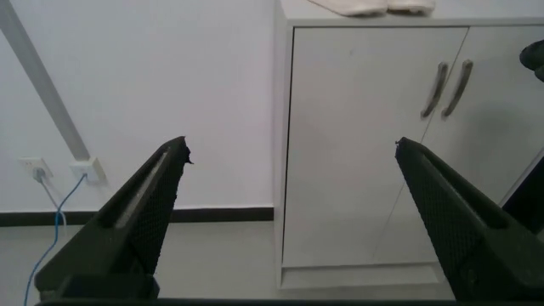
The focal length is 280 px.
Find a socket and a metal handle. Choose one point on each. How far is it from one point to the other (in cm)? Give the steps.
Socket: at (87, 167), depth: about 67.4 cm
Metal handle: at (467, 64), depth: about 34.7 cm
Difference in the image plane: about 71.4 cm
Depth difference = 67.4 - 34.7 = 32.7 cm
Total distance = sqrt(difference in the image plane^2 + depth difference^2) = sqrt(71.4^2 + 32.7^2) = 78.5 cm
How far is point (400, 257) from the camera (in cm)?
64.4
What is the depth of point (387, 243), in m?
0.605
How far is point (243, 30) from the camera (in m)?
0.530
